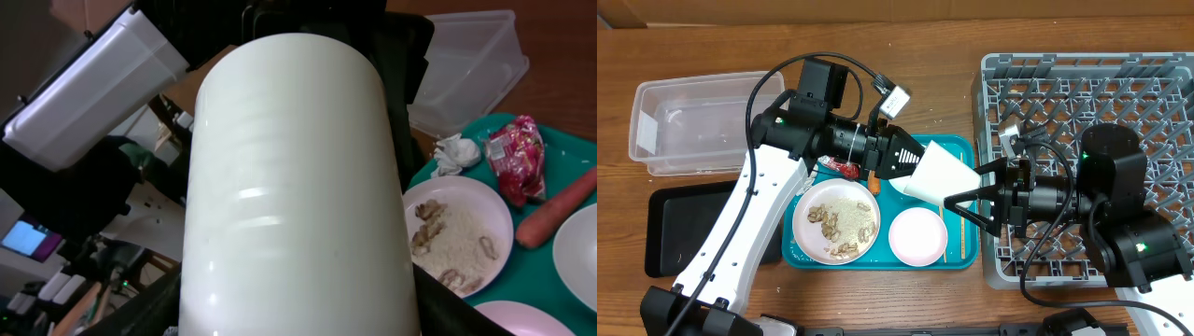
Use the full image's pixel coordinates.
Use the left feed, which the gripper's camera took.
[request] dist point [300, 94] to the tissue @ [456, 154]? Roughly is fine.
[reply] 46 cm
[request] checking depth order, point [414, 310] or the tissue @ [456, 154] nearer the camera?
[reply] point [414, 310]
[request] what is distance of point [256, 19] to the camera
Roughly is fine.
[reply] 13 cm
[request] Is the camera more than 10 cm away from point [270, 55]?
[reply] nope
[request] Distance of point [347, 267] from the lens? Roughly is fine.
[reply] 6 cm
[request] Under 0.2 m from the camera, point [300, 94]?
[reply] yep
